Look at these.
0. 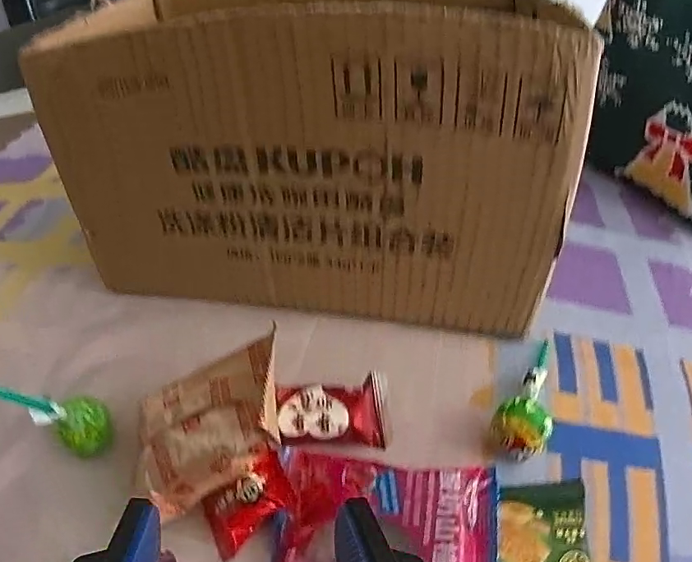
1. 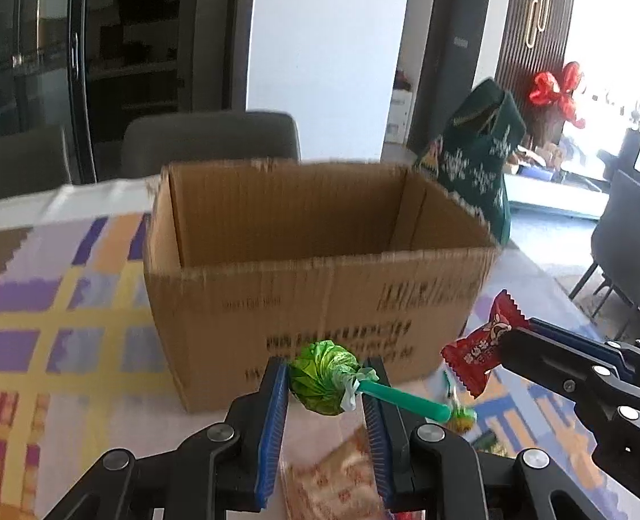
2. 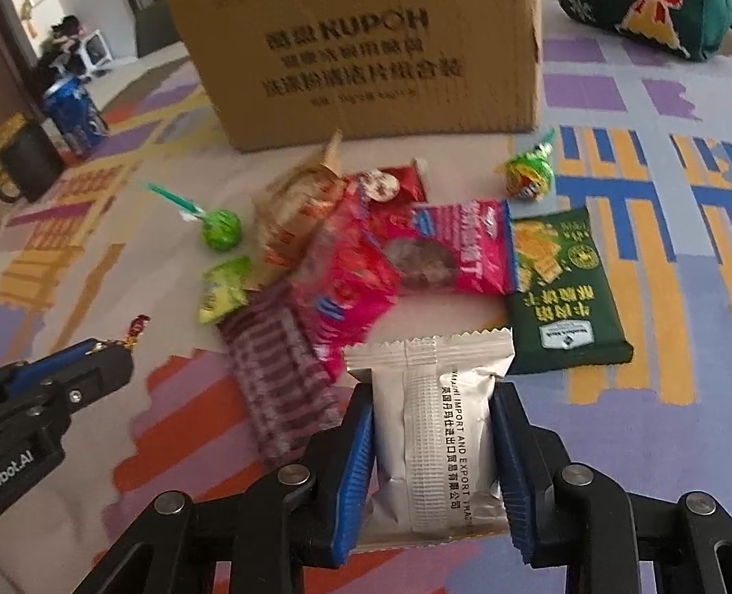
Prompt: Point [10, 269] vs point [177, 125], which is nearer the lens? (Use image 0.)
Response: point [177, 125]

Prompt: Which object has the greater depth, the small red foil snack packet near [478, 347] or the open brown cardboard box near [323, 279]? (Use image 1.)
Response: the open brown cardboard box

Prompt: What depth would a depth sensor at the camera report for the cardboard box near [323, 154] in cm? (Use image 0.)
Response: 18.8 cm

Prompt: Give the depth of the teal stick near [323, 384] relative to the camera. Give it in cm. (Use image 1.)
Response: 10.6 cm

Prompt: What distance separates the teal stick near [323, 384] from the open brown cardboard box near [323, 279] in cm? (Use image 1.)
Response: 8.8 cm

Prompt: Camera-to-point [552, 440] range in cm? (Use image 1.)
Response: 24.5 cm

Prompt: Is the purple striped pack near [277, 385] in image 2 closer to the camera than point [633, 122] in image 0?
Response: yes

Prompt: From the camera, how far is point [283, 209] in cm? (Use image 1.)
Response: 31.8 cm

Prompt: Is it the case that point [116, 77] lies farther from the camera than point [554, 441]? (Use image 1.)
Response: yes

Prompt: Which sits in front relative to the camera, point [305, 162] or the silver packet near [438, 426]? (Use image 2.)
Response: the silver packet near [438, 426]

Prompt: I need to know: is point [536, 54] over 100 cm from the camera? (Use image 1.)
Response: yes

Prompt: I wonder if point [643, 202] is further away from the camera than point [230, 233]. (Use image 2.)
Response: no

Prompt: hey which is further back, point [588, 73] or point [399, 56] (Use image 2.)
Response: point [588, 73]

